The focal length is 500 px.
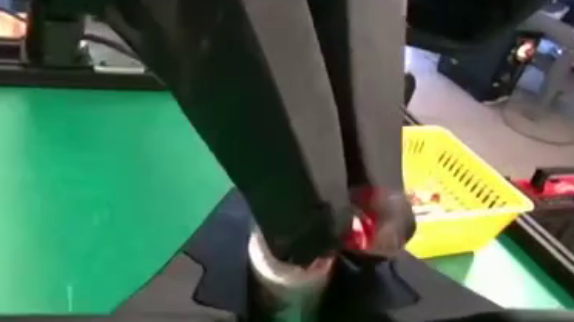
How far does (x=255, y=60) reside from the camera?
66 mm

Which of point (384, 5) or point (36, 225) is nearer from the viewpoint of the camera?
point (384, 5)

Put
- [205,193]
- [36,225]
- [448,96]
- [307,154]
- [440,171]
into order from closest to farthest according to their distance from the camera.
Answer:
[307,154], [36,225], [205,193], [440,171], [448,96]

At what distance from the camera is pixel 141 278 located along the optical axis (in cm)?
30.6

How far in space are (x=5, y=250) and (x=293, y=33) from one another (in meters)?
0.290

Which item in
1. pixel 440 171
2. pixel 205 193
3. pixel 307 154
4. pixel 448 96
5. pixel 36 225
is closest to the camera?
pixel 307 154

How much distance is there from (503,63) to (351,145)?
333.1 centimetres

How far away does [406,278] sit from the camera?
7.0 centimetres

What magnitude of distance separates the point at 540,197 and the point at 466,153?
1.232m

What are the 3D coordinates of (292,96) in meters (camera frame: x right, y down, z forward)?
(0.001, -0.008, 0.065)

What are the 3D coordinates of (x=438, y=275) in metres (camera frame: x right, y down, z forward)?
(0.020, 0.015, 0.071)

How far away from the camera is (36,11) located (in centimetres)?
42.3

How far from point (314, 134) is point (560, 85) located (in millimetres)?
3452

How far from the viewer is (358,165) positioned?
0.067 metres

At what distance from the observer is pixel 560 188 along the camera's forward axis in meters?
1.601

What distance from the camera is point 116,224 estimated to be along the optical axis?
33.6 centimetres

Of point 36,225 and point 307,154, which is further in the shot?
point 36,225

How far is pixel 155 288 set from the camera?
0.063 meters

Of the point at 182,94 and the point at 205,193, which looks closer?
the point at 182,94

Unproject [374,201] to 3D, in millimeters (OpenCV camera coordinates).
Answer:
(11, 5, 66)

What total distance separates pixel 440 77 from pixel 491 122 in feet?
1.831

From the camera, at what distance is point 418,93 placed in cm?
301.9
